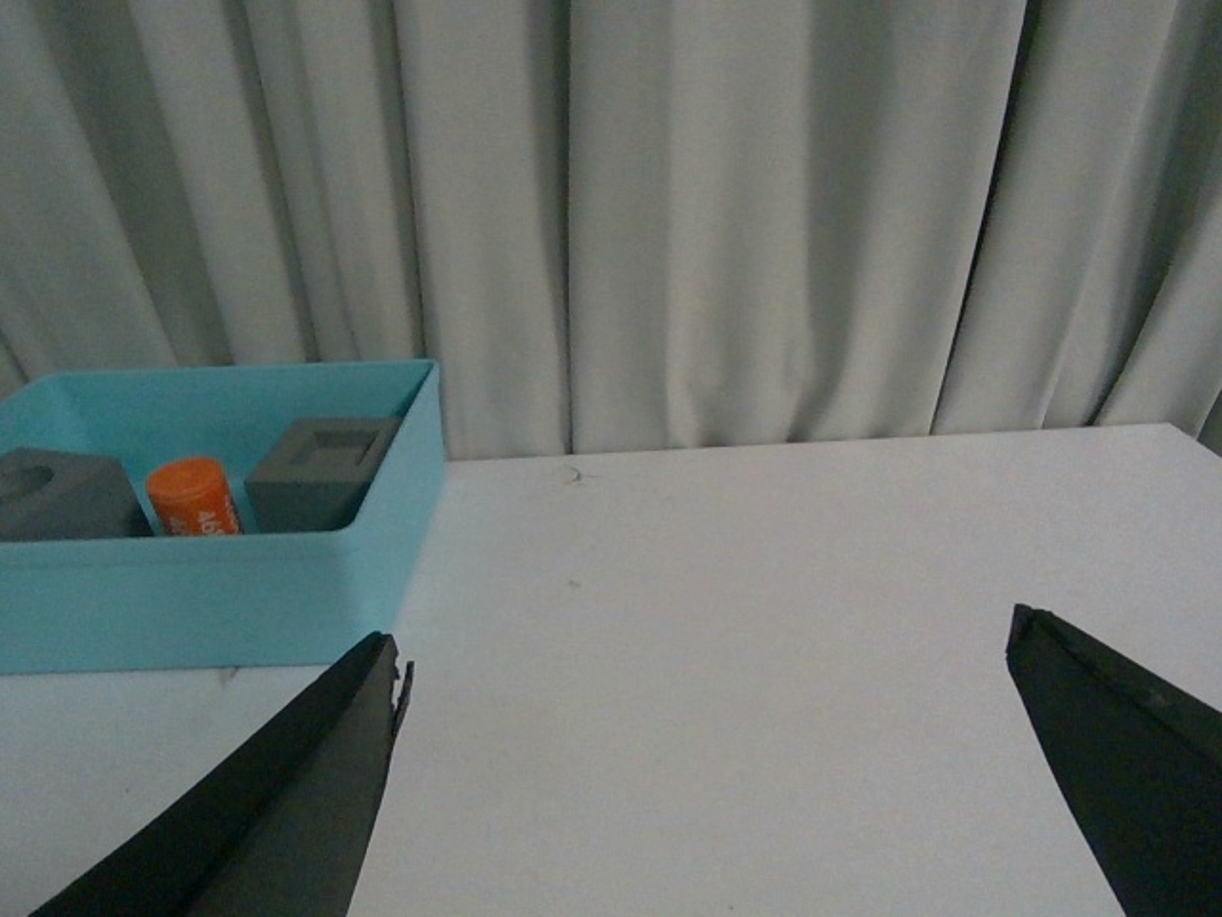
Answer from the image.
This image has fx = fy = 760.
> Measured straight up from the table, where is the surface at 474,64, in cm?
30.4 centimetres
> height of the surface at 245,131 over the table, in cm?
26.9 centimetres
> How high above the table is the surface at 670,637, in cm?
0.0 centimetres
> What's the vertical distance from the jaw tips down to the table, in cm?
26.4 centimetres
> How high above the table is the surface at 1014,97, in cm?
27.5 centimetres
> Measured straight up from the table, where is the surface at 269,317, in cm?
13.7 centimetres
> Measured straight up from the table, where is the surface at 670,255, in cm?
17.7 centimetres
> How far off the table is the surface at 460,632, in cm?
0.0 centimetres
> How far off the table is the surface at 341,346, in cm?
11.0 centimetres
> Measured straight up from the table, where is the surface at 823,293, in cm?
13.5 centimetres
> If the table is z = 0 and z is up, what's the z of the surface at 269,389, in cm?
8.5 centimetres
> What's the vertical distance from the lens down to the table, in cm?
33.6 centimetres
